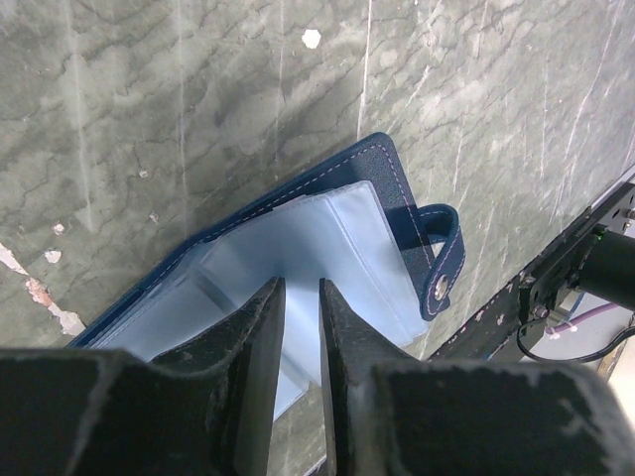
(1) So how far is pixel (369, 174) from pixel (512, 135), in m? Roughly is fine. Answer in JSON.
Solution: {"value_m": 0.13}
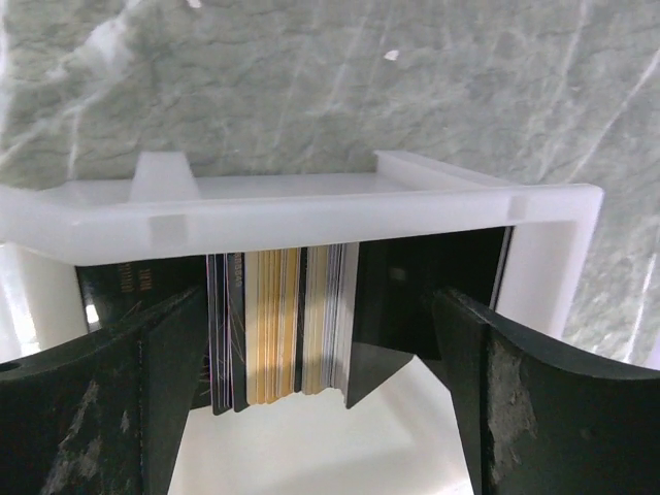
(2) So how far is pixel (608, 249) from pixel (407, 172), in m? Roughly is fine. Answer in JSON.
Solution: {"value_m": 0.19}
